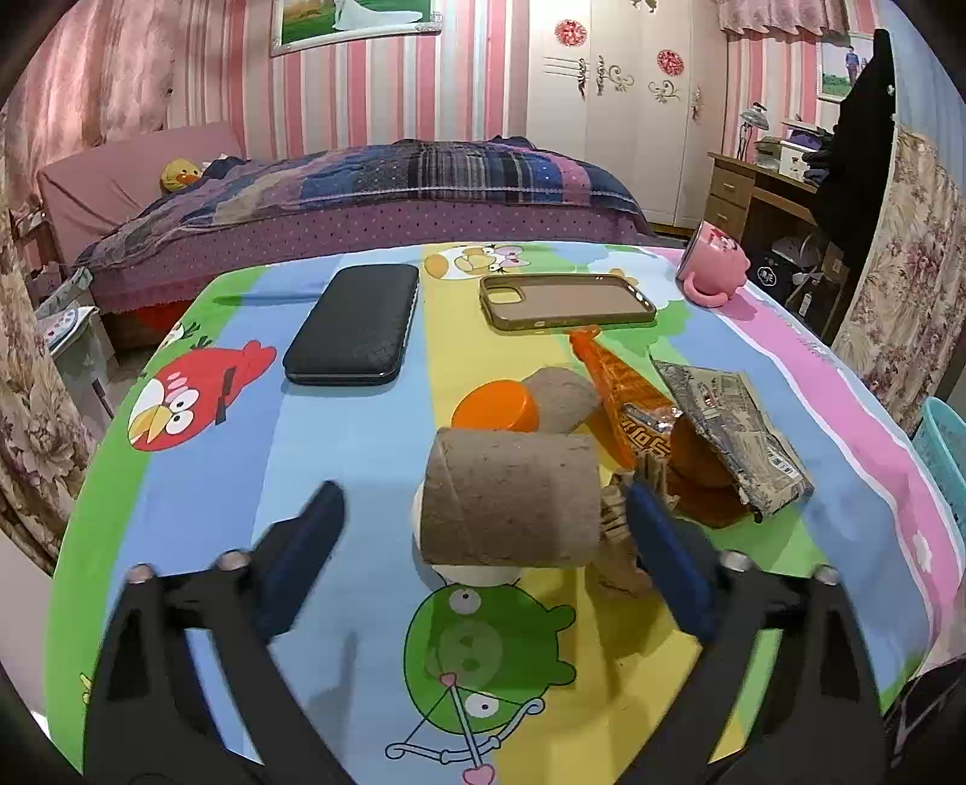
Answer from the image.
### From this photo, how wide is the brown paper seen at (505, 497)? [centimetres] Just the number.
5.3

